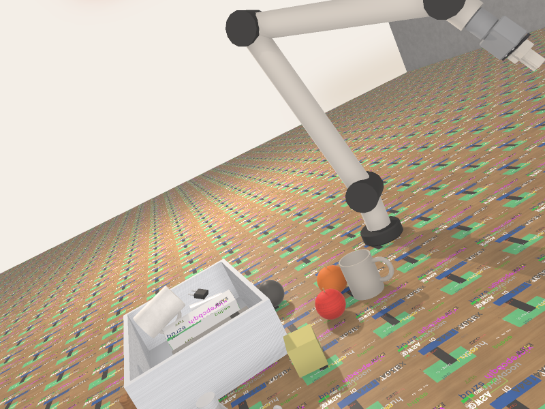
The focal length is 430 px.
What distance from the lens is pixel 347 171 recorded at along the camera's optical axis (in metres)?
1.11

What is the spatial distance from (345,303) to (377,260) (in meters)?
0.11

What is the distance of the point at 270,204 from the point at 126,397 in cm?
131.2

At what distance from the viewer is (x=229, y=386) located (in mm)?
826

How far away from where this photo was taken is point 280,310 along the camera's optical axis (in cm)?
104.6

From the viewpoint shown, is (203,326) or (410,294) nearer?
(410,294)

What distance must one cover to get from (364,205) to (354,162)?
11.3 cm

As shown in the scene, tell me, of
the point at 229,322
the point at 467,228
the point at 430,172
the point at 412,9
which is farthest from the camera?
the point at 430,172

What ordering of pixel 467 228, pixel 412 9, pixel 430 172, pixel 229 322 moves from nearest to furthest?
pixel 229 322 → pixel 412 9 → pixel 467 228 → pixel 430 172

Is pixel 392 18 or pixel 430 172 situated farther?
pixel 430 172

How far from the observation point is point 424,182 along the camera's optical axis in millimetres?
1446

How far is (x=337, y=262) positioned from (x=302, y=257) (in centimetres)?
17.0

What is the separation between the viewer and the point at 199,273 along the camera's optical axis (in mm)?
1185

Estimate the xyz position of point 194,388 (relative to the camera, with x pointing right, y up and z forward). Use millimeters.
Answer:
(-144, -340, 804)

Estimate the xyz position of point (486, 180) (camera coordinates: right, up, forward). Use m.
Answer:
(0.606, 0.068, 1.229)

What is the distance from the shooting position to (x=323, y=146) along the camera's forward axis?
43.87 inches

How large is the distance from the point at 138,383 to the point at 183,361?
8.4cm

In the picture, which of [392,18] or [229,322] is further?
[392,18]

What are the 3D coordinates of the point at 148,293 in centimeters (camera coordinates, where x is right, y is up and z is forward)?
(-47.1, -33.8, 165.3)

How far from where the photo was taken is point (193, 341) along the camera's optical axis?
86.8 centimetres

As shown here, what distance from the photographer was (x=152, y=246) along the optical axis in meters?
2.47

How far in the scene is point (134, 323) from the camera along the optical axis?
3.736 feet

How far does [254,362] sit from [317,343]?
0.15 m
